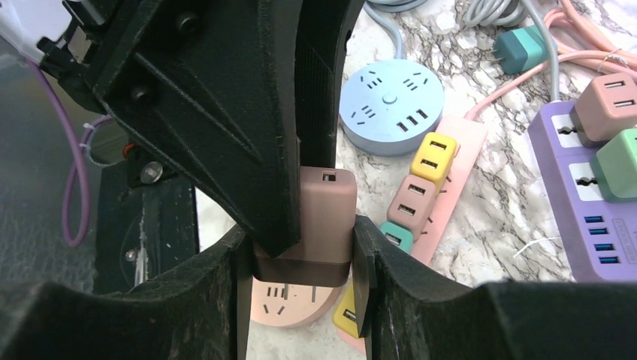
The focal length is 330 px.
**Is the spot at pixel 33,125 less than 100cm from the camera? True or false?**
true

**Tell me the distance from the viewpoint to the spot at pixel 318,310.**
The depth is 26.9cm.

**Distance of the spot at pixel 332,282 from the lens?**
The camera is 13.3cm from the spot at pixel 332,282.

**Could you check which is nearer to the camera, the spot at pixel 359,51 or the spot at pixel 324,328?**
The spot at pixel 324,328 is the nearer one.

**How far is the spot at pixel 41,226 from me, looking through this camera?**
40.4cm, roughly.

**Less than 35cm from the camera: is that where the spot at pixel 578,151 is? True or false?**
true

